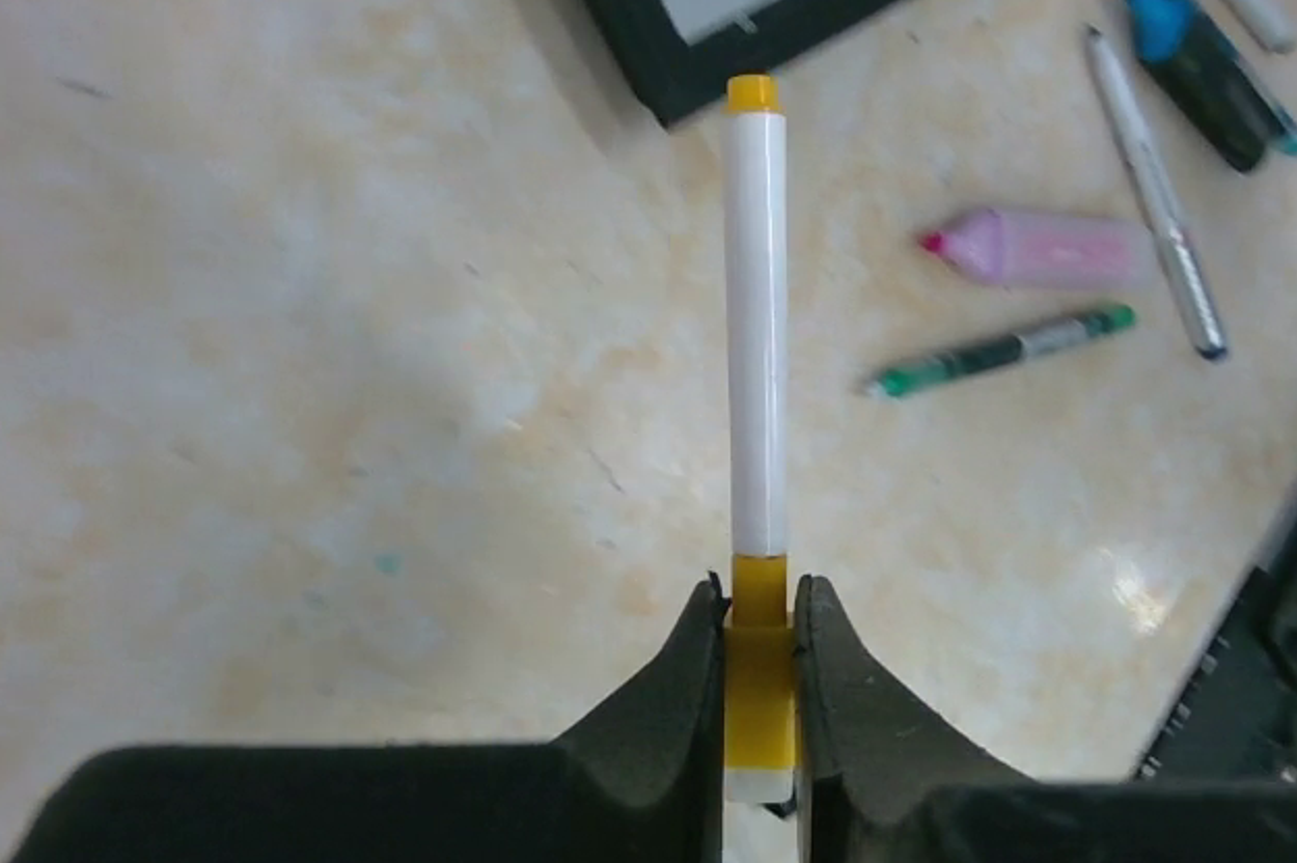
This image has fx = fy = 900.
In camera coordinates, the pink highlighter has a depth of 27.3 centimetres.
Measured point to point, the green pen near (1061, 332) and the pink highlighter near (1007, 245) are 4.0 centimetres apart.
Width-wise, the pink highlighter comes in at 2.2 centimetres.
